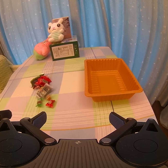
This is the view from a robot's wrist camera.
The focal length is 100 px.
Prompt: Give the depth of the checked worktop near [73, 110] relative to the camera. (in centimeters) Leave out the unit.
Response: 35.6

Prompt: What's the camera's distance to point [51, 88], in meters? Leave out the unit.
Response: 0.435

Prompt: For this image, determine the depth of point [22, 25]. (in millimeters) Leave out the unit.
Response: 890

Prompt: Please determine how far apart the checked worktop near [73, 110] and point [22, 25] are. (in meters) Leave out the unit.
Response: 1.254

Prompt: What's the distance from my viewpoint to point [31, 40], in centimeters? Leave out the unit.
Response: 102.8

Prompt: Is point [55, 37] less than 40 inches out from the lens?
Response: Yes

